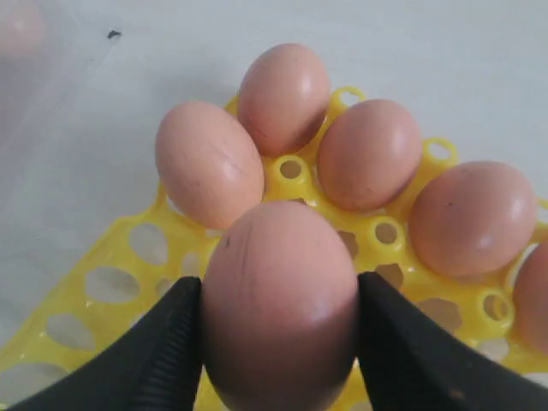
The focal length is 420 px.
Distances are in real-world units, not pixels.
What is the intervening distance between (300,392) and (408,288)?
8.6 cm

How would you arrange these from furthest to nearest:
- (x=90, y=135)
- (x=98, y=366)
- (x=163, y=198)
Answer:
(x=90, y=135) > (x=163, y=198) > (x=98, y=366)

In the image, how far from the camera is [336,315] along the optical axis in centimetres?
9.9

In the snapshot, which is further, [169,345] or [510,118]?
[510,118]

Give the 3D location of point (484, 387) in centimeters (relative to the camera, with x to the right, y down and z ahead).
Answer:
(3.2, 3.0, 6.5)

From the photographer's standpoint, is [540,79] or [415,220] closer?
[415,220]

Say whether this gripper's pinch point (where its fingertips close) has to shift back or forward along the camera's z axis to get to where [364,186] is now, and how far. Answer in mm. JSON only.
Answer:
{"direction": "forward", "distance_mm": 42}

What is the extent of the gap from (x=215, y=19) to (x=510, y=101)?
190mm

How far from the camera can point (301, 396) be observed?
0.097 metres

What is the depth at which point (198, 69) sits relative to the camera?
25.9 centimetres

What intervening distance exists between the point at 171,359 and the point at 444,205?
11.3 cm

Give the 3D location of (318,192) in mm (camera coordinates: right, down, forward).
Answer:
(20, 2, 181)

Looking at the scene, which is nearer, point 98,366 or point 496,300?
point 98,366

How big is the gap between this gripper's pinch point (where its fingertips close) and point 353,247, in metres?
0.064

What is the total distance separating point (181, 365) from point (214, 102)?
182mm

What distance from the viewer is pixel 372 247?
16.8 centimetres

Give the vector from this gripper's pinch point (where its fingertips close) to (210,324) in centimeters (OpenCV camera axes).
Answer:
(-1.7, -0.1, -1.7)

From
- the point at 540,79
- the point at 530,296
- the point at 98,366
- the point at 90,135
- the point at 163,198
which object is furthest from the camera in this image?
the point at 540,79

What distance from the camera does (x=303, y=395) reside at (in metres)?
0.097

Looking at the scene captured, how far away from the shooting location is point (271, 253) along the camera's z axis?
0.102m

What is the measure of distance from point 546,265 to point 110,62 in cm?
24.7

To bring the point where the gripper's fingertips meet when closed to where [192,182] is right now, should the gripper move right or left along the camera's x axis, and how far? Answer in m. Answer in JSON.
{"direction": "left", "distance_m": 0.032}

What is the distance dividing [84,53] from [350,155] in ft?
0.574

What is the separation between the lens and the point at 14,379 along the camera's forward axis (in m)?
0.184

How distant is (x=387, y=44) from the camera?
0.271 metres

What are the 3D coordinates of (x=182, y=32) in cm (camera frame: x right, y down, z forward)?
(-5.7, -9.8, 26.9)

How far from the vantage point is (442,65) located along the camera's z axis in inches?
10.47
